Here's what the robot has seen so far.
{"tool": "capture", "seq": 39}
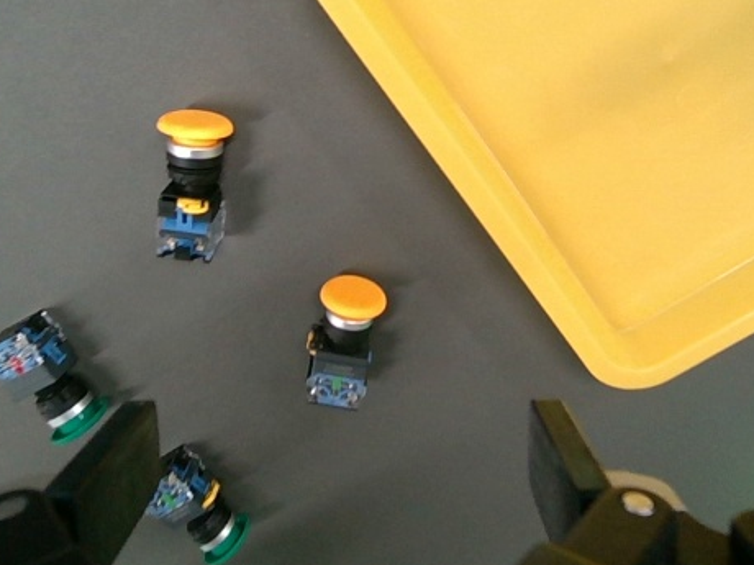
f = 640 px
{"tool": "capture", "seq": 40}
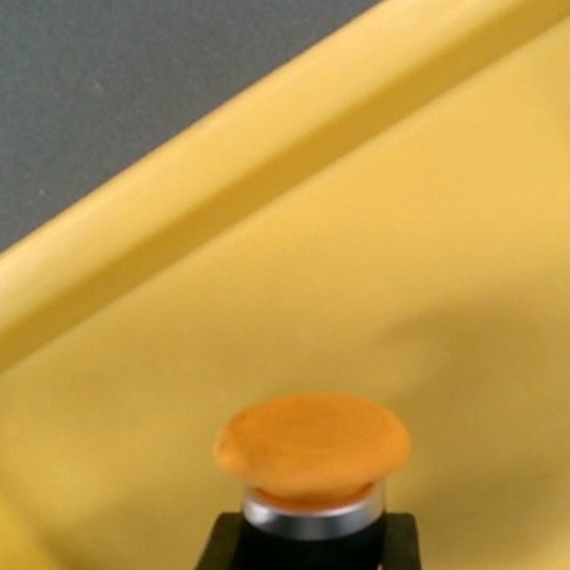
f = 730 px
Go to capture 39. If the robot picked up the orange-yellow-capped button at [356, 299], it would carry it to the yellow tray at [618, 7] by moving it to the right in the frame.
